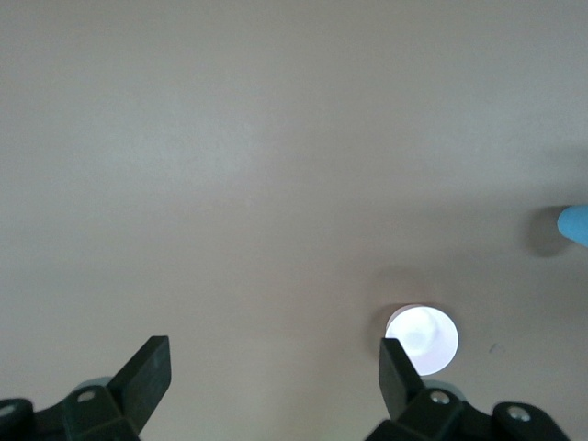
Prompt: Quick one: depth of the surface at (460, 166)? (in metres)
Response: 0.577 m, roughly.

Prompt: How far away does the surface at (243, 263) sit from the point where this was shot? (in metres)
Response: Looks like 0.613 m.

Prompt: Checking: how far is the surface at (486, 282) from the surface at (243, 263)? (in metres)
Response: Somewhere around 0.414 m.

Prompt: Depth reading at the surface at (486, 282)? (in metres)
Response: About 0.600 m from the camera.

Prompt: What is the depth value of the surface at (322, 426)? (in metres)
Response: Approximately 0.645 m.

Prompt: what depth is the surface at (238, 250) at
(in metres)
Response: Close to 0.610 m.

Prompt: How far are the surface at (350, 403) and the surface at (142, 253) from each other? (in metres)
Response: I get 0.456 m.

